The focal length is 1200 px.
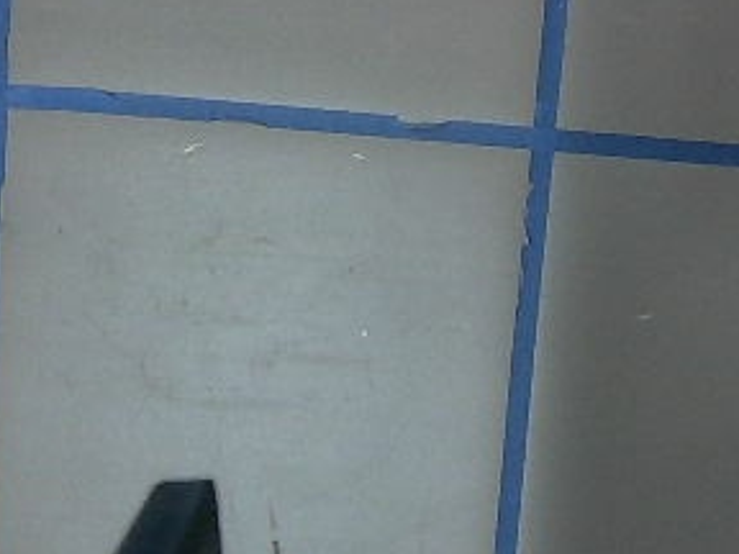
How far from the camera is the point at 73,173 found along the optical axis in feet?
1.767

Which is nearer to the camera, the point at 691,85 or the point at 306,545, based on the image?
the point at 691,85

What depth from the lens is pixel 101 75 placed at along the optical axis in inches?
20.90

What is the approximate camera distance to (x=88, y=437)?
0.555m

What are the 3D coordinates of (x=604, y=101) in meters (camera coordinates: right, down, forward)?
(0.100, -0.075, 0.504)

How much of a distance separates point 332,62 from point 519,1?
8.5cm

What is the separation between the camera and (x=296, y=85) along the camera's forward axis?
20.50 inches

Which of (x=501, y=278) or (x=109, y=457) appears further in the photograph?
(x=109, y=457)

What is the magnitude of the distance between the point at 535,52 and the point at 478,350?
0.432 feet

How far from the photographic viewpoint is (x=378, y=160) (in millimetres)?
520

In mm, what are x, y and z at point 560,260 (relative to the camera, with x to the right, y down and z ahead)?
(83, -7, 516)

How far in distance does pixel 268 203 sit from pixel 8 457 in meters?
0.164

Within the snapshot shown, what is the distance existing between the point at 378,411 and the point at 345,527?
5.5 centimetres

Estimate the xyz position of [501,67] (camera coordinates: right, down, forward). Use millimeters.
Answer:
(56, -90, 508)

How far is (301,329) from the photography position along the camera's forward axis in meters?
0.535

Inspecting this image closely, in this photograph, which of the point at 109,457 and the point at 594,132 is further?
the point at 109,457

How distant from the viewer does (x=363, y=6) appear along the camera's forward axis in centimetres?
51.2

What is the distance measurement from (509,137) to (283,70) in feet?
0.333

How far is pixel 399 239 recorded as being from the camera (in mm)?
524

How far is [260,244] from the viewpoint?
53.3 cm

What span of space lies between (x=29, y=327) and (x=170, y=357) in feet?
0.210
